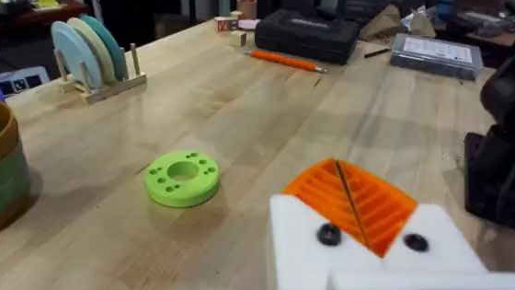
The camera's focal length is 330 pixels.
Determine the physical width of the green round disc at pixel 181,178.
8.6 centimetres
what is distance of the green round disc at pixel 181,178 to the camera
42.2 centimetres
